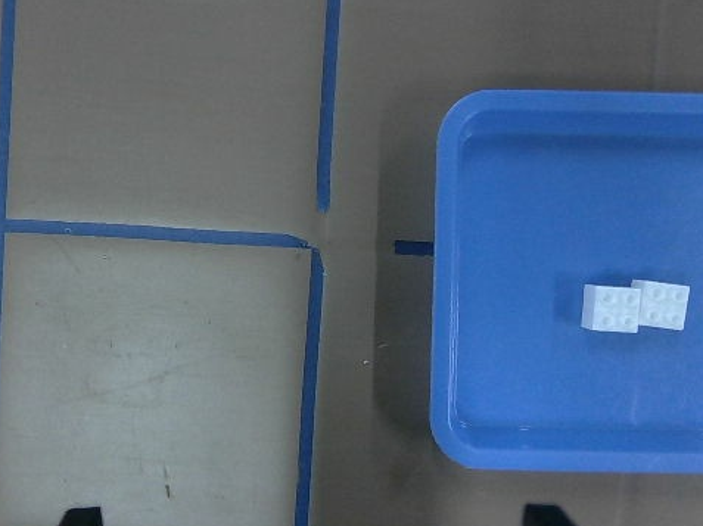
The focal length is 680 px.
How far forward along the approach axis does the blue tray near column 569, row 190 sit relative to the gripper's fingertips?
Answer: Around 357mm forward.
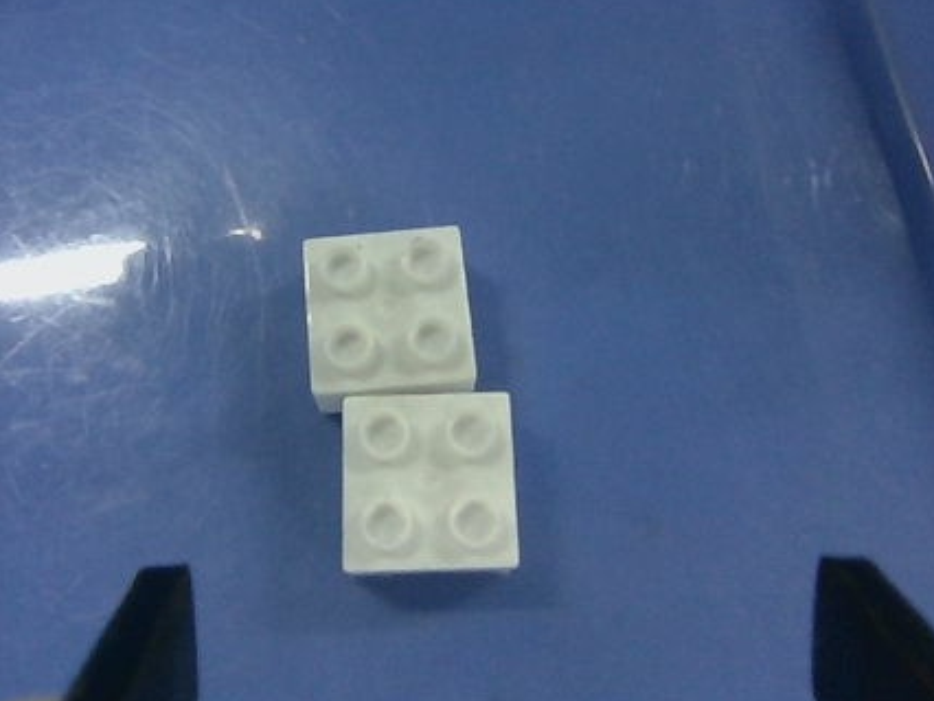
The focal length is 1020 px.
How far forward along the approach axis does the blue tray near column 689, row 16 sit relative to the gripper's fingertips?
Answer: Around 101mm forward.
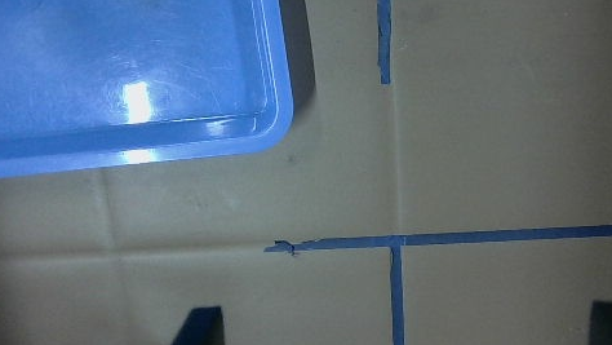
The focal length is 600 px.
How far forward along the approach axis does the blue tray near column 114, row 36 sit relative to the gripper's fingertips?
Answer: Around 320mm forward.
